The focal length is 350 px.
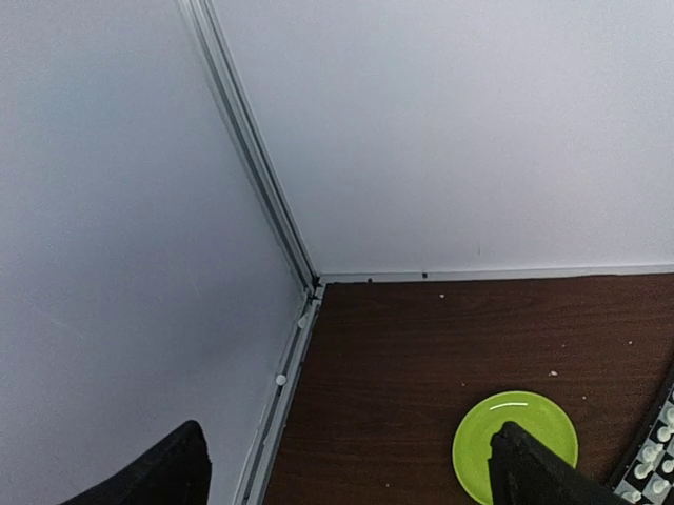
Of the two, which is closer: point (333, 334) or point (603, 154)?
point (603, 154)

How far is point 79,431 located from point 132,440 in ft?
0.213

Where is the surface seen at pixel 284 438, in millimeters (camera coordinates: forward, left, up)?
(436, 83, -237)

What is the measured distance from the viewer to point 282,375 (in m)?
0.554

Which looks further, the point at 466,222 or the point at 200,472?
the point at 466,222

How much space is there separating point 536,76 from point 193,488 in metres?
0.482

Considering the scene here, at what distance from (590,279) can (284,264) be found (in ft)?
1.731

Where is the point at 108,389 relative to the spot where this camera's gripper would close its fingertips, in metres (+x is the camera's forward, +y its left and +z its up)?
(0.155, 0.207, -0.057)

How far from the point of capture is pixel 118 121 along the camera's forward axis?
25.9 cm

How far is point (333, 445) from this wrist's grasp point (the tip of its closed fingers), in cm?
37.0

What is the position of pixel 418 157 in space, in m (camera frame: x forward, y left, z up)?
(0.472, -0.101, 0.147)

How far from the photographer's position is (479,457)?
1.148 ft

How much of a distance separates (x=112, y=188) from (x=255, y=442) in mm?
397

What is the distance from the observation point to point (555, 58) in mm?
326

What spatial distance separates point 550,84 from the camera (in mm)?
351

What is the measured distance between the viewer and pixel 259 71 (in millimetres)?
421

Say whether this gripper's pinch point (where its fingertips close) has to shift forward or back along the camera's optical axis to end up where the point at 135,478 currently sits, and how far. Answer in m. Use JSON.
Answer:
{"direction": "back", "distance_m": 0.035}

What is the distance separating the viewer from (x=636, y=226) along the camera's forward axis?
17.29 inches

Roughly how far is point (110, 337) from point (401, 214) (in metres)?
0.433

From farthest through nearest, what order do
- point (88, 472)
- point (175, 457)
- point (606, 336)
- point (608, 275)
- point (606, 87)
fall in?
point (608, 275), point (606, 336), point (606, 87), point (88, 472), point (175, 457)

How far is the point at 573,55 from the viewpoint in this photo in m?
0.315

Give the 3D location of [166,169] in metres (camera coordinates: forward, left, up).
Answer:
(0.330, 0.187, 0.097)

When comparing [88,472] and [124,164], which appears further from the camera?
[124,164]

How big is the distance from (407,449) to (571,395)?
22.6cm

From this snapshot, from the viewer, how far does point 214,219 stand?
1.369 ft

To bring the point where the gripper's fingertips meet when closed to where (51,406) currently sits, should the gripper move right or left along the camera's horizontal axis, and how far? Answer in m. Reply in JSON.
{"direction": "left", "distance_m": 0.222}

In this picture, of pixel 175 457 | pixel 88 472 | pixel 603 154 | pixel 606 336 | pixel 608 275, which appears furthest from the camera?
pixel 608 275
